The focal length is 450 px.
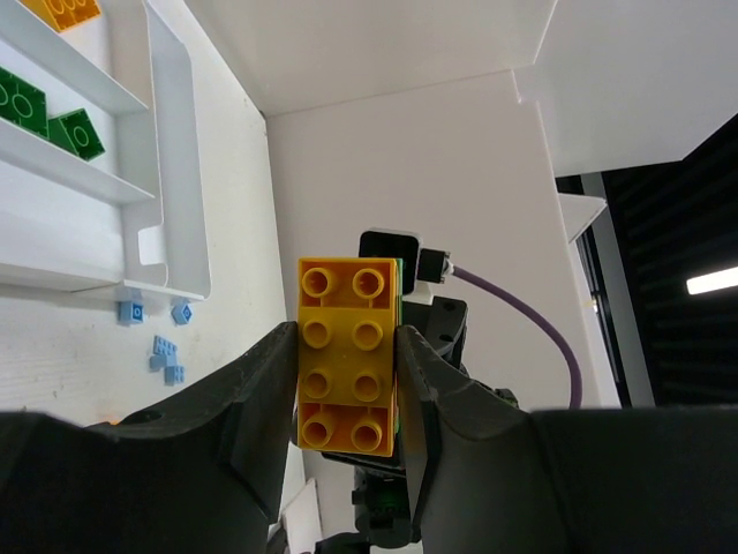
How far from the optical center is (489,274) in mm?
844

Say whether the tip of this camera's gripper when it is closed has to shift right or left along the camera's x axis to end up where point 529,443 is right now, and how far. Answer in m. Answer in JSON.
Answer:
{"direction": "right", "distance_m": 0.020}

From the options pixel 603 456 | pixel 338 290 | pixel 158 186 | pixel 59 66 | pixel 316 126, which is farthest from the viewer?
pixel 316 126

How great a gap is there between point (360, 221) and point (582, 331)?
464 mm

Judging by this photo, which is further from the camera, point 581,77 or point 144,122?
point 581,77

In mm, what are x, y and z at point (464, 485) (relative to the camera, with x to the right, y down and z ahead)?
(11, 24, 53)

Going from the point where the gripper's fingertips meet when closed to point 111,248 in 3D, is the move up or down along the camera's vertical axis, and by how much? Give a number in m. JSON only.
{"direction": "up", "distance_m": 0.043}

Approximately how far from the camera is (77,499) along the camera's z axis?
4.0 cm

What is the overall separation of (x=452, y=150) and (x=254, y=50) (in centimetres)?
40.0

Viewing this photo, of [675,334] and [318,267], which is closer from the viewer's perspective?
[318,267]

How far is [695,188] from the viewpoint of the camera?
2951 mm

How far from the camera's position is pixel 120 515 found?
4.7 cm

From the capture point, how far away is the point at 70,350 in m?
0.301

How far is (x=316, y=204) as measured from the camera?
895 mm

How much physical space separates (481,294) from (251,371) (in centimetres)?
77.4

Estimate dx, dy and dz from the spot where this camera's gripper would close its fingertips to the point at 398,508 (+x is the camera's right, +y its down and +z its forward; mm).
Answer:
(26, 149, 179)

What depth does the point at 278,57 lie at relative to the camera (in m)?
0.762

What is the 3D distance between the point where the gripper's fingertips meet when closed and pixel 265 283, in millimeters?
616

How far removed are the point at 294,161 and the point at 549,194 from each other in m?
0.505

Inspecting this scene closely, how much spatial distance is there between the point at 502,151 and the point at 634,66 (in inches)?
14.25

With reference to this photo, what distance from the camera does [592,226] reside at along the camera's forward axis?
379.8 centimetres

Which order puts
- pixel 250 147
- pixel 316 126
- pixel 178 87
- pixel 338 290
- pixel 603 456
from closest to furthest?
pixel 603 456 → pixel 338 290 → pixel 178 87 → pixel 250 147 → pixel 316 126

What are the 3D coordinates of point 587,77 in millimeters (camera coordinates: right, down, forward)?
(461, -438, 952)

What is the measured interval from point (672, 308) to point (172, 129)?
3842mm

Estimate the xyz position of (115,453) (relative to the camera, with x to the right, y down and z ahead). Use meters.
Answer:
(-0.025, 0.016, 0.043)

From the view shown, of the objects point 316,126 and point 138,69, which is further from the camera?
point 316,126

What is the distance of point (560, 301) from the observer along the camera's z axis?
0.830 metres
